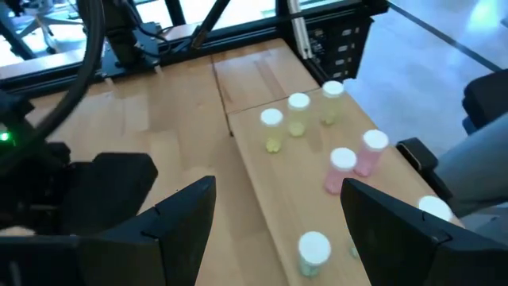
Prompt: Would the left-right distance between the small bottle located at (375, 138) and the white-capped bottle located at (272, 117) start shrinking if the small bottle located at (375, 138) rolled toward the left of the picture? Format: JSON
Response: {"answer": "yes"}

Prompt: If I flick the small bottle located at (375, 138) sideways toward whichever left-or-right border of the image is farthest, does it go right or left? Format: JSON
Response: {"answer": "left"}

Prompt: Once the picture is rotated 180 degrees, which would have the larger top-origin y pixel value, the white cap located at (314, 247) or the pink bottle located at (343, 156)? Format: JSON
Response: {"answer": "the pink bottle"}

Prompt: By the rule that equal-sized things look smaller with distance, which of two equal-sized objects at these positions would seem smallest, the white-capped bottle located at (272, 117) or the white cap located at (314, 247)? Format: JSON
Response: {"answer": "the white-capped bottle"}

